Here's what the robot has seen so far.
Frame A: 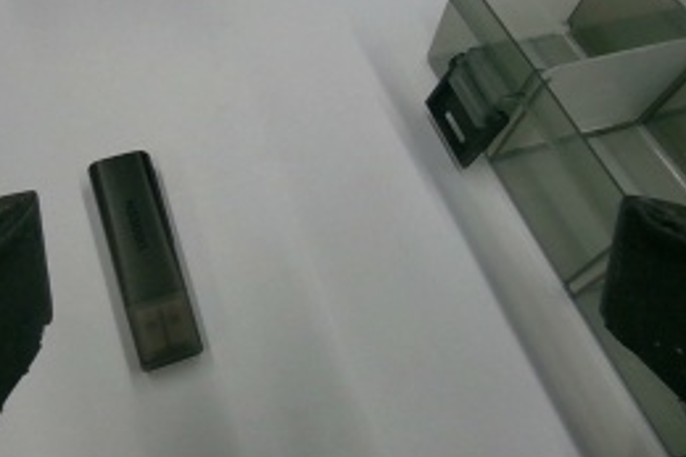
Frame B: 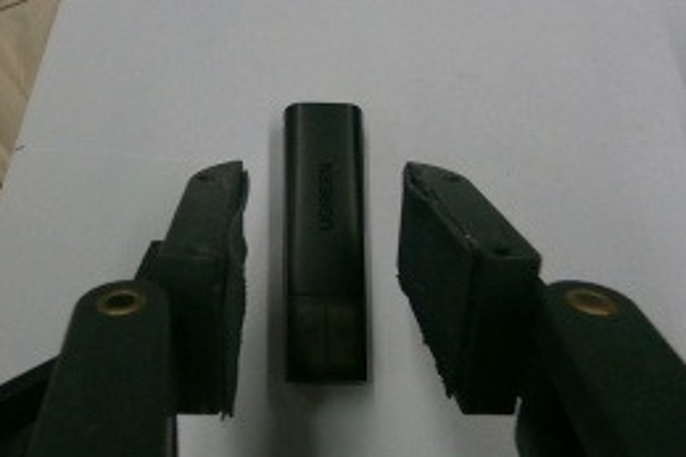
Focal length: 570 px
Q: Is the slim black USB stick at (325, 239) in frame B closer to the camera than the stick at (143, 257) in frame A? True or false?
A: True
